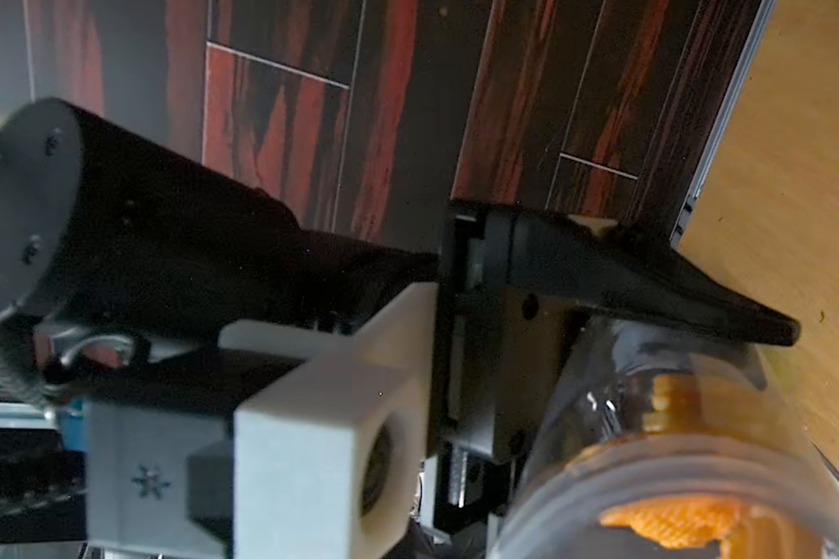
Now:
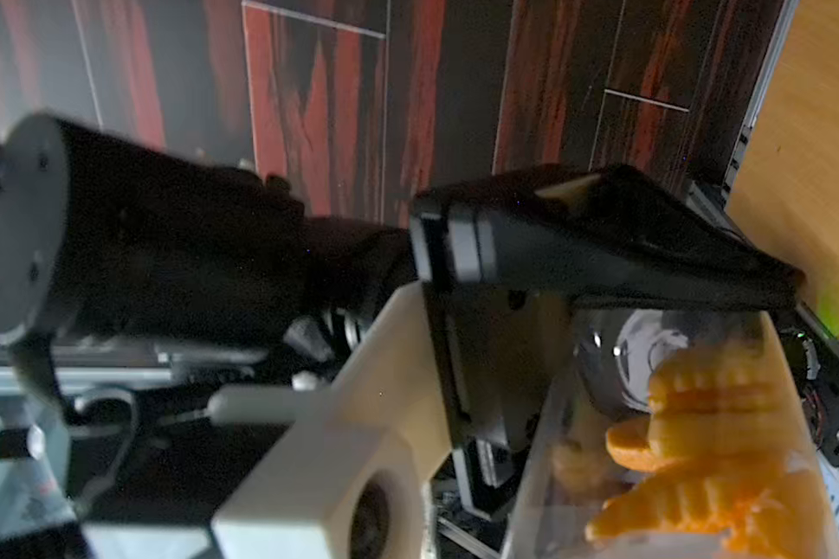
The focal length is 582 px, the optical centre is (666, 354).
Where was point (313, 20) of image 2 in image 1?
[278, 66]
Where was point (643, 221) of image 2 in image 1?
moved
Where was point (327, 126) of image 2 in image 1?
[282, 167]
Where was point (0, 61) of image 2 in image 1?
out of view
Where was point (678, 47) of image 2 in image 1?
[630, 121]
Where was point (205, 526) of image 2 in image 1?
moved
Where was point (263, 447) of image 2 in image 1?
moved
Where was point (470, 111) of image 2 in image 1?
[428, 163]
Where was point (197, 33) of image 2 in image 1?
[156, 68]
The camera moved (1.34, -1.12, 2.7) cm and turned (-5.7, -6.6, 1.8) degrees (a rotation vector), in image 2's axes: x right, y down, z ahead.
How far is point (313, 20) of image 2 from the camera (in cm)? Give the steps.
Match in image 1: (278, 66)
Lens distortion: small, but non-square pixels can throw off triangulation
Depth ≈ 52.9 cm
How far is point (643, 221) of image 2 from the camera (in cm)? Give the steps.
Match in image 1: it moved, so can't triangulate
Depth ≈ 15.9 cm
